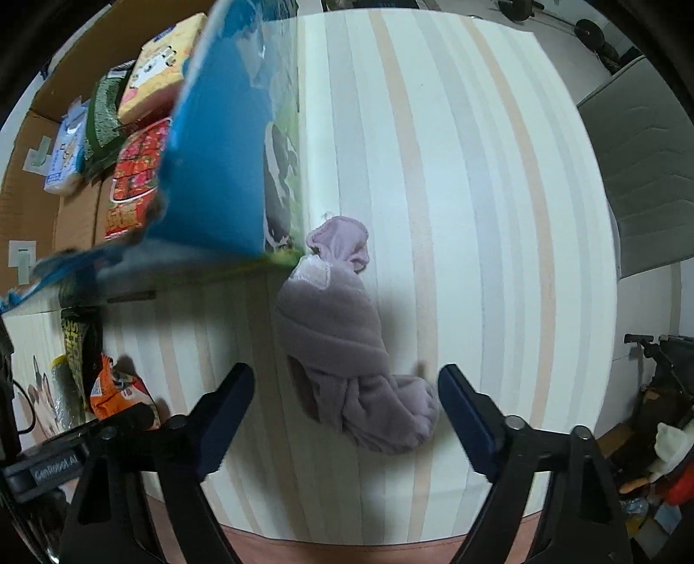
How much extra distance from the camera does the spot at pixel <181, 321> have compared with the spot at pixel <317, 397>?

Around 4.7 centimetres

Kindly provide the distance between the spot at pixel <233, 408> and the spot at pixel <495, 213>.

Around 15.7 centimetres

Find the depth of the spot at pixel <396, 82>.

Around 12.8 centimetres

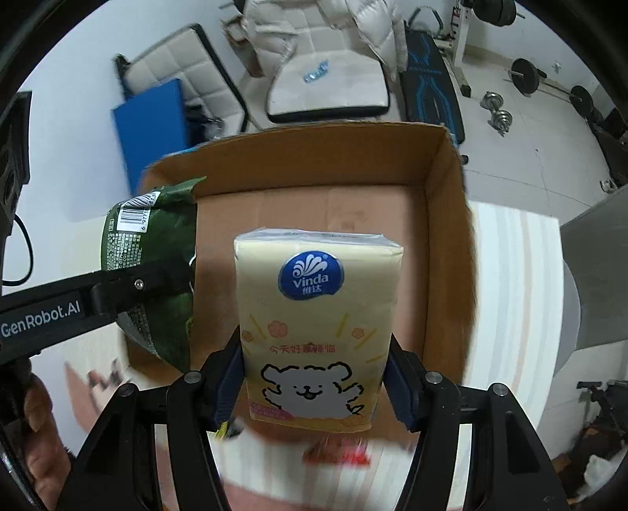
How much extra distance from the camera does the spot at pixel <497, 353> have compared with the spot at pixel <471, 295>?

Around 7.7 centimetres

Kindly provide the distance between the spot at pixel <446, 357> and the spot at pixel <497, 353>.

Around 12.7 centimetres

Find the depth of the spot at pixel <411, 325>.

Around 23.2 centimetres

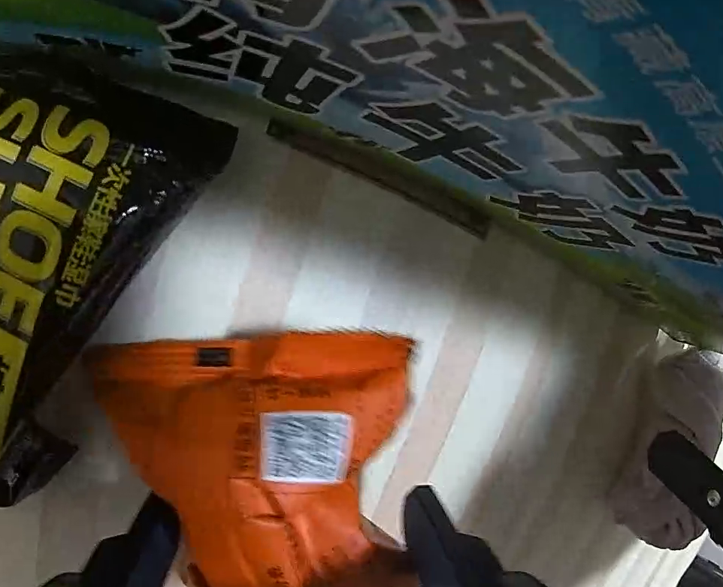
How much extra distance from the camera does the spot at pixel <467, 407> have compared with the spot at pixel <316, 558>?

Around 3.7 centimetres

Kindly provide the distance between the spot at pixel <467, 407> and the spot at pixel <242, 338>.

Around 6.8 centimetres

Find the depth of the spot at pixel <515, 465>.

Around 13.9 centimetres

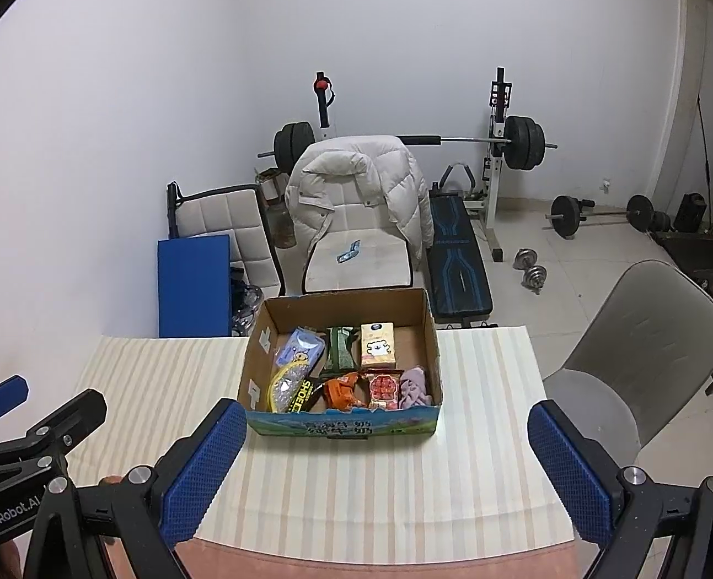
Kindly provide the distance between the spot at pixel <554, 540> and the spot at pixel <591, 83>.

Around 238.1 centimetres

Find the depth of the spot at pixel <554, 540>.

Around 34.9 centimetres

